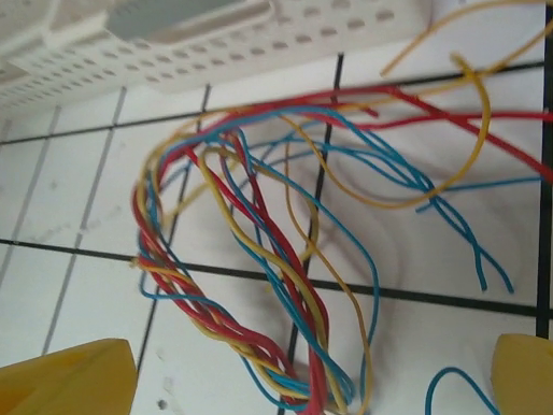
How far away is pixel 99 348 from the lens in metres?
0.086

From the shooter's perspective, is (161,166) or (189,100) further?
(189,100)

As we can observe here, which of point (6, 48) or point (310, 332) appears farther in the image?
point (6, 48)

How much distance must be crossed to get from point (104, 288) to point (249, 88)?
6.33 inches

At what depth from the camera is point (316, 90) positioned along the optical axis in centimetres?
23.1

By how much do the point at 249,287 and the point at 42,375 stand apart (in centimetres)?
14.5

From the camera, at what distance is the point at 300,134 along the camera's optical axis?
0.221m

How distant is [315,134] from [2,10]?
0.426 metres

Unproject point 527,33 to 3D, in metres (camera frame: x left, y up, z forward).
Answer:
(-0.107, 0.074, 0.172)

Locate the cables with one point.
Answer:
[282, 241]

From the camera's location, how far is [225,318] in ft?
0.596

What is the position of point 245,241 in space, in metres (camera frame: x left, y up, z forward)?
(0.011, -0.013, 0.164)

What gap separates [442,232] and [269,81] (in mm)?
141

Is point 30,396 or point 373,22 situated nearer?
point 30,396

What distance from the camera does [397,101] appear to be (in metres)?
0.197

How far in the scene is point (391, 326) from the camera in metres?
0.171

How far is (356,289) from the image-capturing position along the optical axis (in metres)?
0.184

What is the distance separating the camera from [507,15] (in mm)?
180
